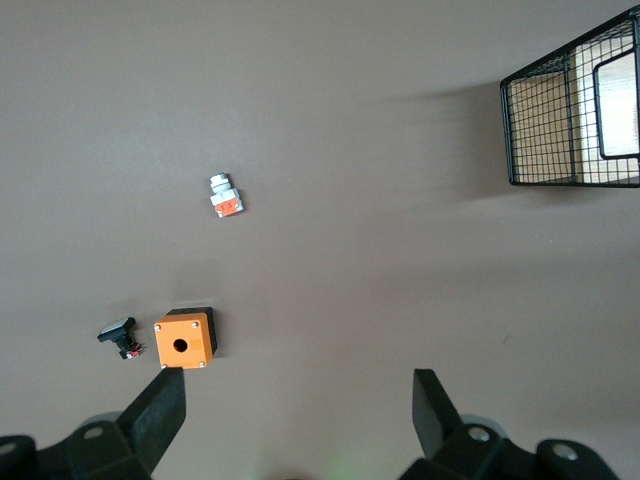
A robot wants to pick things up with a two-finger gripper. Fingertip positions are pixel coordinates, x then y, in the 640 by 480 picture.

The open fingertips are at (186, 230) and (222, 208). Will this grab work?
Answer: No

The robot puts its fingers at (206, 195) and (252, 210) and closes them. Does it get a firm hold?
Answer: Yes

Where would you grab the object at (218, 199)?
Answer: [[208, 200], [244, 188]]

